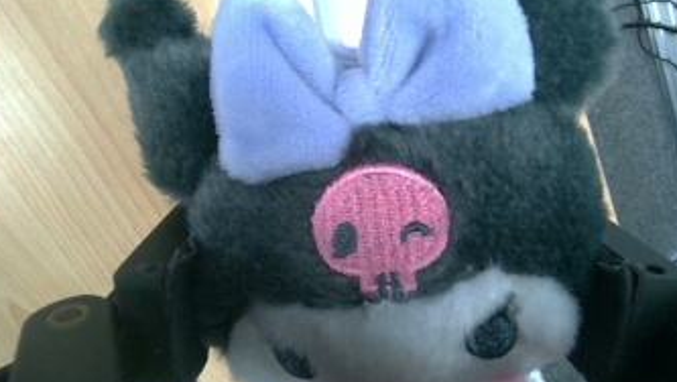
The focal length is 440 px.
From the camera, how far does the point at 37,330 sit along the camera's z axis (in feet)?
0.203

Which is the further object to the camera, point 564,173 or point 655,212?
point 655,212

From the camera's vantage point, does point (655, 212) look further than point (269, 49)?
Yes

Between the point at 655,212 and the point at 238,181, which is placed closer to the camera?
the point at 238,181

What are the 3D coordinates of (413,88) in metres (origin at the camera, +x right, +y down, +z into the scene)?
(0.011, -0.015, 0.063)

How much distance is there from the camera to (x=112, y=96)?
0.320 metres

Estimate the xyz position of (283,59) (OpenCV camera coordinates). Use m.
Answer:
(-0.008, -0.019, 0.063)

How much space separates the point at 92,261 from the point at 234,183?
33.0 centimetres

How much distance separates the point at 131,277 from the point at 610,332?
7.7 cm

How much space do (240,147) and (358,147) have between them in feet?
0.057

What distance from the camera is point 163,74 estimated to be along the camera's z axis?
6.8 centimetres

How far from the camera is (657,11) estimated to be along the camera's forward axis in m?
1.120

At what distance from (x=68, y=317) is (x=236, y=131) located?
0.038 meters

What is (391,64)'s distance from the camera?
6.2 centimetres

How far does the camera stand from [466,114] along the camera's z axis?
2.50 inches

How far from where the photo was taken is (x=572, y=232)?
0.222 ft

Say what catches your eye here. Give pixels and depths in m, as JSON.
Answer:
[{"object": "plush toy", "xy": [385, 244], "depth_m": 0.064}]

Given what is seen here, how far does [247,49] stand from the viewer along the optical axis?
0.201 ft
